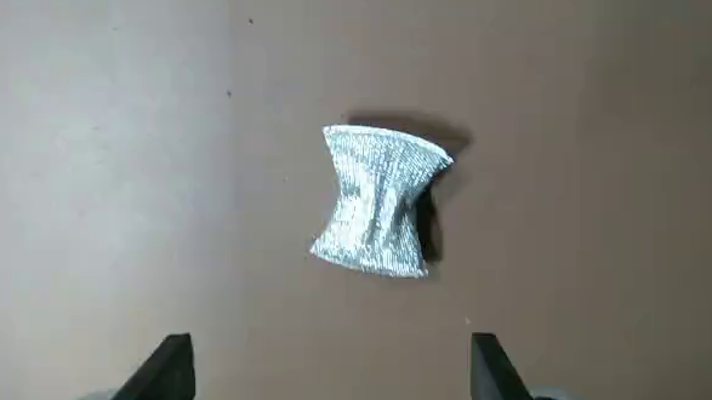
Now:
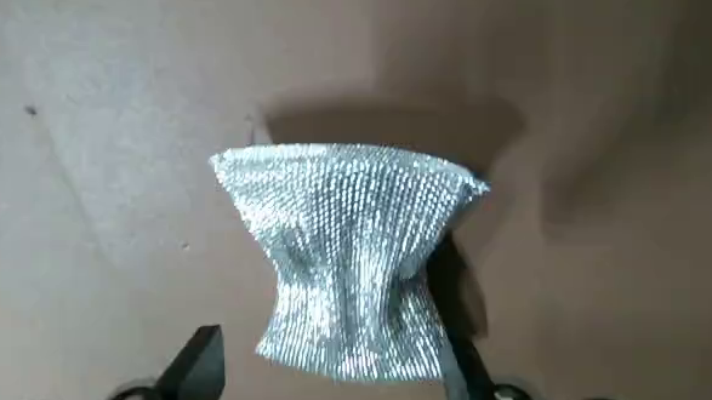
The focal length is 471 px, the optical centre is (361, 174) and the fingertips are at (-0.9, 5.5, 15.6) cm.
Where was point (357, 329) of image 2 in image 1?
[378, 230]
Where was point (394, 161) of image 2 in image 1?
[410, 141]
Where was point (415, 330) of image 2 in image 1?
[406, 236]
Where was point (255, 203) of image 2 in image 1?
[341, 153]
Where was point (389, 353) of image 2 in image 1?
[392, 250]
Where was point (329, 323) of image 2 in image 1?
[363, 225]
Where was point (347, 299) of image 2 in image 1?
[376, 210]
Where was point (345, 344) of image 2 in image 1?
[369, 239]
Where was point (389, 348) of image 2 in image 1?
[392, 247]
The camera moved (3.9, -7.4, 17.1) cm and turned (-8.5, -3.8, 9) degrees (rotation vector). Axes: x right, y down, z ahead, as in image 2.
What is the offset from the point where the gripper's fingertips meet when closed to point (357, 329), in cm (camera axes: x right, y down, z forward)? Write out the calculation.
Match in image 1: (378, 230)
Lens distortion: small
Corrected for the turn = (378, 230) rotated by (8.5, 3.8, -9) degrees = (412, 154)
Shift in y = 154 − 329 = -175 px
Pixels from centre = 154 − 174 = -20 px
Depth = (focal length × move down − pixels from centre × move ahead) / shift = (471 × (-7.4) − (-20) × 17.1) / (-175) = (-3485.4 − (-342)) / (-175) = -3143.4 / (-175) = 18.0 cm
Right of the camera = (x − centre x) × depth / focal length = (357 − 361) × 18.0 / 471 = -0.2 cm
Down from the camera = (y − centre y) × depth / focal length = (329 − 174) × 18.0 / 471 = 5.9 cm
Offset = (right, down, depth) − fingertips = (-0.2, 5.9, 18.0) − (-0.9, 5.5, 15.6) = (0.7, 0.4, 2.4) cm
Between the fingers? no
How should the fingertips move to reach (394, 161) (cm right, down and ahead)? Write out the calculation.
Match in image 1: (410, 141)
Lens distortion: small
Corrected for the turn = (410, 141) rotated by (8.5, 3.8, -9) degrees = (432, 59)
Shift in y = 59 − 161 = -102 px
Pixels from centre = 59 − 174 = -115 px
Depth = (focal length × move down − pixels from centre × move ahead) / shift = (471 × (-7.4) − (-115) × 17.1) / (-102) = (-3485.4 − (-1966.5)) / (-102) = -1518.9 / (-102) = 14.9 cm
Right of the camera = (x − centre x) × depth / focal length = (394 − 361) × 14.9 / 471 = 1.0 cm
Down from the camera = (y − centre y) × depth / focal length = (161 − 174) × 14.9 / 471 = -0.4 cm
Offset = (right, down, depth) − fingertips = (1.0, -0.4, 14.9) − (-0.9, 5.5, 15.6) = (1.9, -5.9, -0.7) cm
Between the fingers? no
